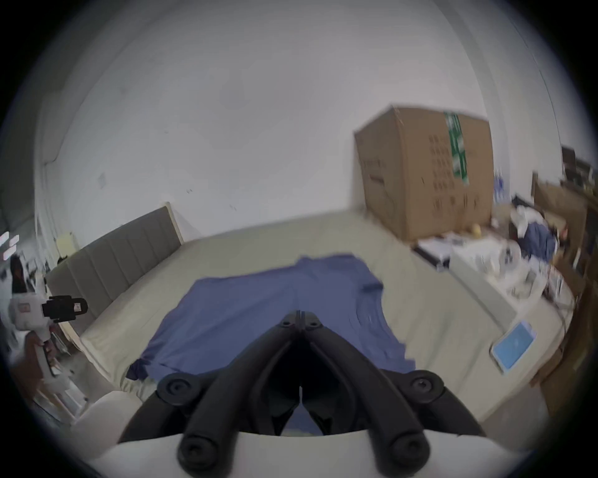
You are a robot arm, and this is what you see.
> Which has the lower depth value, the spot at column 153, row 258 or the spot at column 165, row 221?
the spot at column 153, row 258
> Would you say the spot at column 289, row 175 or the spot at column 344, row 344 is farther from the camera?
the spot at column 289, row 175
> Does the gap between the lens and the spot at column 235, row 161 exceed 26 inches?
yep
> Measure how far the spot at column 344, row 344 and the spot at column 153, row 258 are from each other.
about 55.1 inches
> Please tell me the depth of the spot at column 339, row 104 as seen from the camera.
about 36.0 inches
> Is the spot at column 235, row 338 more than 6 inches from where the picture was taken?
yep
